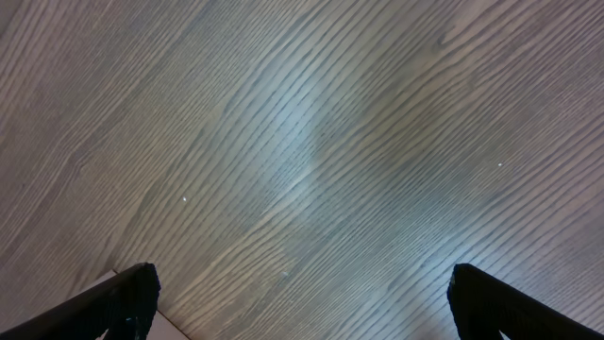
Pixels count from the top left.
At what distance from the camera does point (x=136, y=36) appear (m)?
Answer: The camera is 0.347 m from point (x=136, y=36).
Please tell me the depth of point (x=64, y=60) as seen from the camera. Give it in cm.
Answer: Roughly 36.2 cm from the viewpoint.
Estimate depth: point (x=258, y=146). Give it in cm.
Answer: Roughly 35.3 cm from the viewpoint.
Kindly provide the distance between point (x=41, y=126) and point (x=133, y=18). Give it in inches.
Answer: I'd say 7.2 in.
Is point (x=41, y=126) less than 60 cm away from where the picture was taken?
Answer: Yes
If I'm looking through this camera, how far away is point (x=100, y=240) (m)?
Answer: About 0.400 m from the camera.
